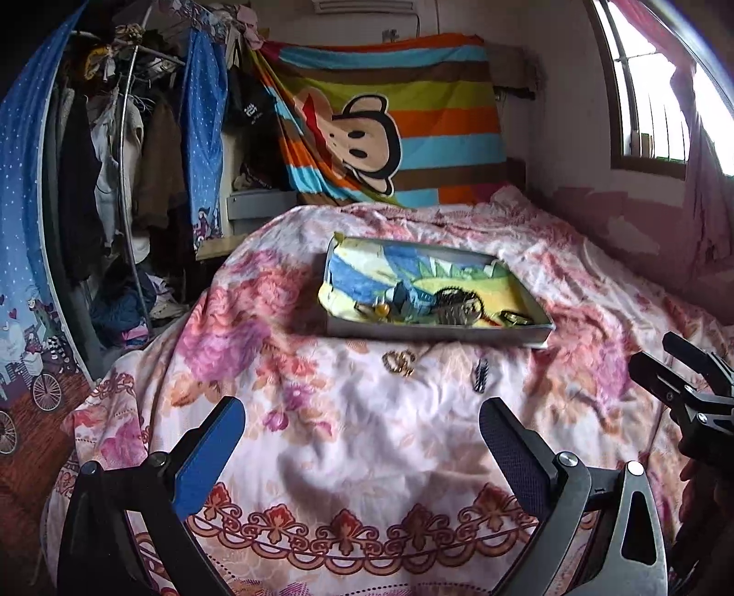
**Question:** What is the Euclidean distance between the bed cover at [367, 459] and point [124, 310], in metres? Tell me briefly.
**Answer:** As the crow flies, the bed cover at [367, 459] to point [124, 310] is 0.998 m.

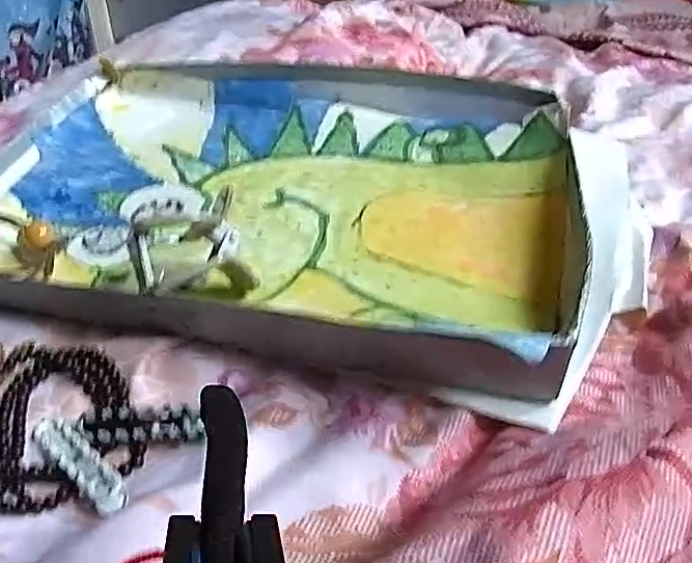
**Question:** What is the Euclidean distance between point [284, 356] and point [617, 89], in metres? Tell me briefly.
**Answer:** As the crow flies, point [284, 356] to point [617, 89] is 0.592 m.

